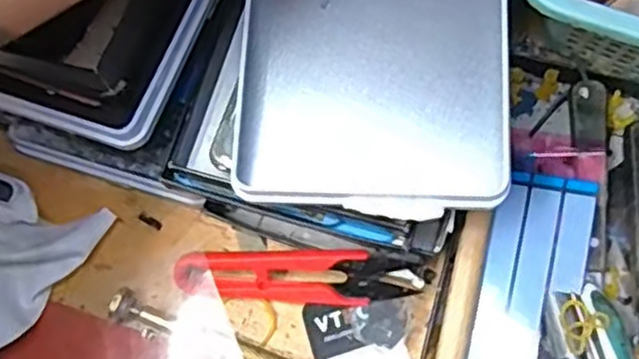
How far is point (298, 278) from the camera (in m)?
0.29
